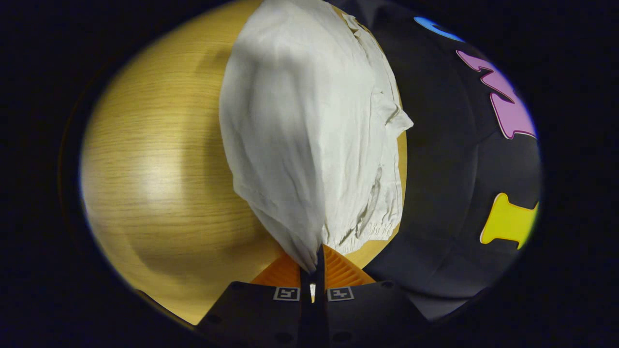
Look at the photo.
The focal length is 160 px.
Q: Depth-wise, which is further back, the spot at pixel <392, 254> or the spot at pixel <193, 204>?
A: the spot at pixel <392, 254>
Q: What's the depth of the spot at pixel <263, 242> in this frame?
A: 4.5 inches
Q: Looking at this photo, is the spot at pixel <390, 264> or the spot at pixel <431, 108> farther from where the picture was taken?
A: the spot at pixel <390, 264>
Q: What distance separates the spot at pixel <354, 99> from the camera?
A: 6.4 inches
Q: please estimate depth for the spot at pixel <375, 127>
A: 7.8 inches
